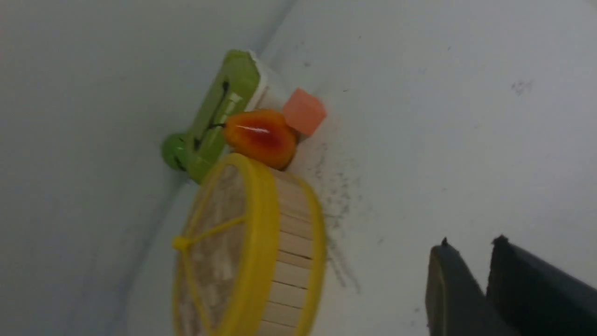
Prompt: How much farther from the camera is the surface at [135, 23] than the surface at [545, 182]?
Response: 0.470 m

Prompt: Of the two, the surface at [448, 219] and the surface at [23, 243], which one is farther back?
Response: the surface at [23, 243]

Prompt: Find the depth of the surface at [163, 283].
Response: 0.805 m

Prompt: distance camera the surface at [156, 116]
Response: 0.818 m

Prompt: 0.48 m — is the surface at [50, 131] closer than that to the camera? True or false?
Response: false

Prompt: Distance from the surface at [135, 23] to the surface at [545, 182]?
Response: 0.679 m

